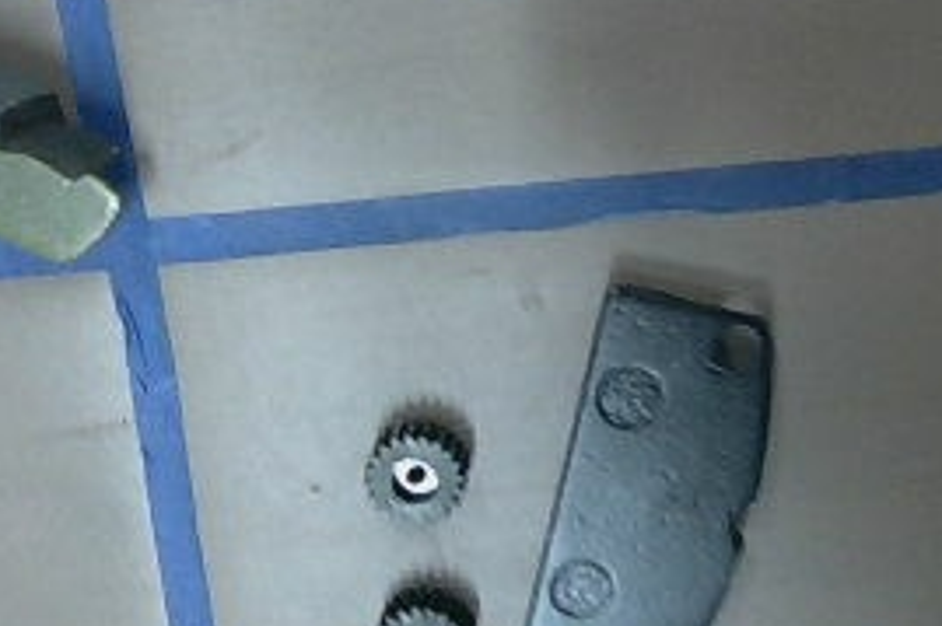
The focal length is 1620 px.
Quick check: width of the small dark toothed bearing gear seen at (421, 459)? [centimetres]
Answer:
2.0
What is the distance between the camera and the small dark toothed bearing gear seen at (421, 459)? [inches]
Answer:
13.5
